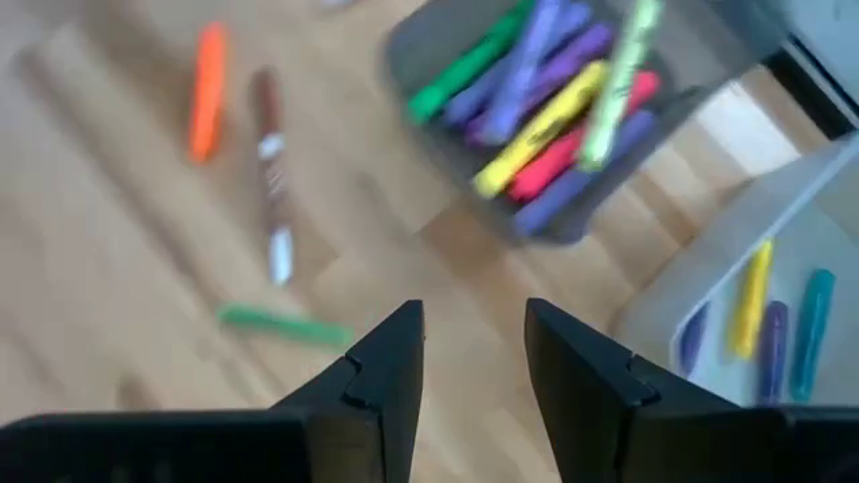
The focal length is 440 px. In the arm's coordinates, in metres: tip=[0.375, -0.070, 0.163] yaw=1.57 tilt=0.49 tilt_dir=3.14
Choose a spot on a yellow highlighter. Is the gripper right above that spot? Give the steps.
Yellow highlighter: pixel (568, 102)
Where the gripper would land: (454, 306)
Offset right in the image ≈ 0.070 m
Offset up in the image ≈ 0.125 m
Image right, in the arm's axes = (cos(yaw), sin(yaw)) = (cos(1.57), sin(1.57)) = (0.001, 1.000)
Image up, in the arm's axes = (-sin(yaw), cos(yaw)) = (-1.000, 0.001)
Move = offset right · image right + offset up · image up = 0.070 · (0.001, 1.000) + 0.125 · (-1.000, 0.001) = (-0.125, 0.070) m
Goal = tip + move = (0.375, -0.070) + (-0.125, 0.070) = (0.250, 0.000) m
Length of the move = √((-0.125)² + 0.070²) = 0.143 m
Lined up (within 0.02 m)? 0.143 ≥ 0.02, so no
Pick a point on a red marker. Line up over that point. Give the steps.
Red marker: pixel (553, 161)
Where the gripper would land: (454, 306)
Offset right in the image ≈ 0.061 m
Offset up in the image ≈ 0.089 m
Image right, in the arm's axes = (cos(yaw), sin(yaw)) = (cos(1.57), sin(1.57)) = (0.001, 1.000)
Image up, in the arm's axes = (-sin(yaw), cos(yaw)) = (-1.000, 0.001)
Move = offset right · image right + offset up · image up = 0.061 · (0.001, 1.000) + 0.089 · (-1.000, 0.001) = (-0.089, 0.061) m
Goal = tip + move = (0.375, -0.070) + (-0.089, 0.061) = (0.286, -0.009) m
Length of the move = √((-0.089)² + 0.061²) = 0.108 m
Lined up before moving (within 0.02 m)? 0.108 ≥ 0.02, so no
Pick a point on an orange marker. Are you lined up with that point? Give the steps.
Orange marker: pixel (212, 39)
Where the gripper would land: (454, 306)
Offset right in the image ≈ -0.159 m
Offset up in the image ≈ 0.172 m
Image right, in the arm's axes = (cos(yaw), sin(yaw)) = (cos(1.57), sin(1.57)) = (0.001, 1.000)
Image up, in the arm's axes = (-sin(yaw), cos(yaw)) = (-1.000, 0.001)
Move = offset right · image right + offset up · image up = -0.159 · (0.001, 1.000) + 0.172 · (-1.000, 0.001) = (-0.172, -0.159) m
Goal = tip + move = (0.375, -0.070) + (-0.172, -0.159) = (0.203, -0.229) m
Length of the move = √((-0.172)² + (-0.159)²) = 0.234 m
Lined up (within 0.02 m)? 0.234 ≥ 0.02, so no
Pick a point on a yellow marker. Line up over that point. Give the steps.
Yellow marker: pixel (753, 297)
Where the gripper would land: (454, 306)
Offset right in the image ≈ 0.198 m
Offset up in the image ≈ 0.006 m
Image right, in the arm's axes = (cos(yaw), sin(yaw)) = (cos(1.57), sin(1.57)) = (0.001, 1.000)
Image up, in the arm's axes = (-sin(yaw), cos(yaw)) = (-1.000, 0.001)
Move = offset right · image right + offset up · image up = 0.198 · (0.001, 1.000) + 0.006 · (-1.000, 0.001) = (-0.006, 0.198) m
Goal = tip + move = (0.375, -0.070) + (-0.006, 0.198) = (0.369, 0.128) m
Length of the move = √((-0.006)² + 0.198²) = 0.198 m
Lined up before moving (within 0.02 m)? 0.198 ≥ 0.02, so no
